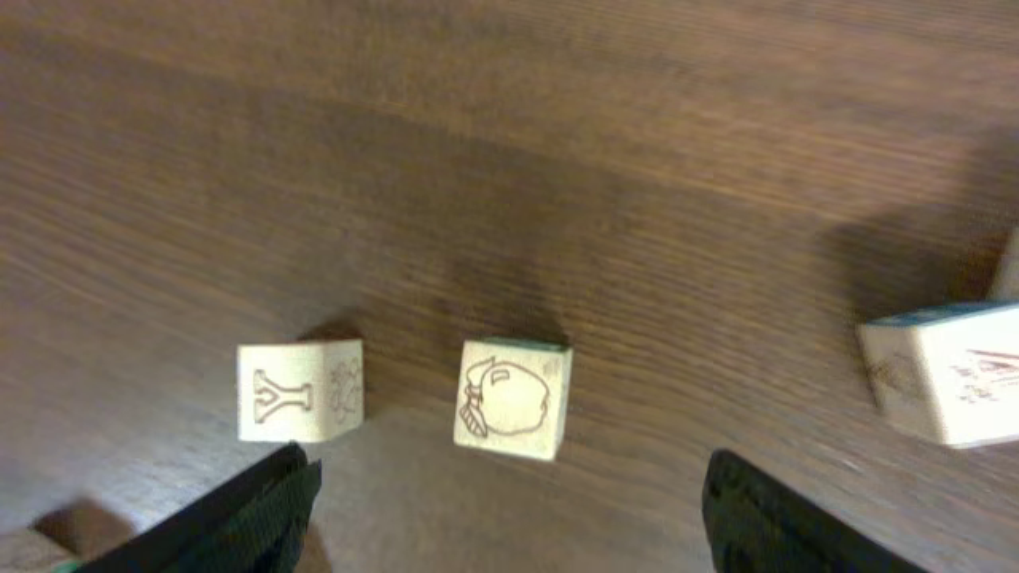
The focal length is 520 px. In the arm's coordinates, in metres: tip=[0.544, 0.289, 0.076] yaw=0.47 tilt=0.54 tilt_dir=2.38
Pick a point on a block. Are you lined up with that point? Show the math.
Block: at (515, 371)
Where the gripper would land: (540, 424)
Gap right in the image ≈ -0.008 m
Gap up in the image ≈ 0.014 m
Image right, in the arm's axes = (cos(yaw), sin(yaw)) = (cos(0.47), sin(0.47)) = (0.892, 0.453)
Image up, in the arm's axes = (-sin(yaw), cos(yaw)) = (-0.453, 0.892)
Move = gap right × image right + gap up × image up = -0.008 × (0.892, 0.453) + 0.014 × (-0.453, 0.892) = (-0.013, 0.009) m
Target = tip + move = (0.544, 0.289) + (-0.013, 0.009) = (0.531, 0.298) m
Length of the move = √((-0.013)² + 0.009²) = 0.016 m
Lined up (within 0.02 m)? 0.016 < 0.02, so yes
